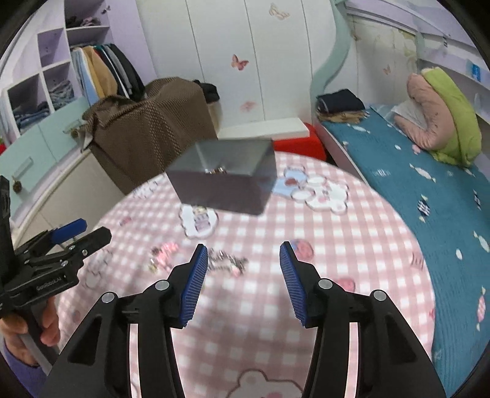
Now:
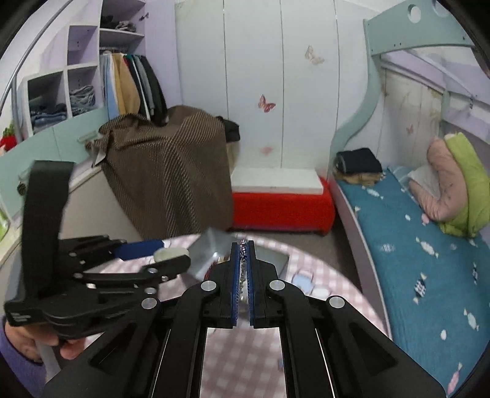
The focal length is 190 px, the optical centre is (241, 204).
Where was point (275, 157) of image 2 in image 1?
[257, 111]
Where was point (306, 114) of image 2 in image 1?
[280, 65]
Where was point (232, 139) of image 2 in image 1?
[212, 99]
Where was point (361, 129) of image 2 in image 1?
[338, 73]
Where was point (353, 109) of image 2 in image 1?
[325, 55]
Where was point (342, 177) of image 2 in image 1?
[326, 118]
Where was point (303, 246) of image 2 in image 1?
hidden
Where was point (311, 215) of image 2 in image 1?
hidden
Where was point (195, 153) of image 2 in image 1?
[178, 113]
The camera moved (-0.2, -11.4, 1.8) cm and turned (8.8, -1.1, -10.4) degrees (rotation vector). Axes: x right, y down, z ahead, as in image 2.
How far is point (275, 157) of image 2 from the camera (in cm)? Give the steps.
Match in image 1: (257, 111)
Lens distortion: too large to triangulate
Estimated depth ≈ 142.7 cm
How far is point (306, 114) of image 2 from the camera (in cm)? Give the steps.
Match in image 1: (280, 65)
Lens distortion: too large to triangulate
Estimated depth ≈ 119.7 cm
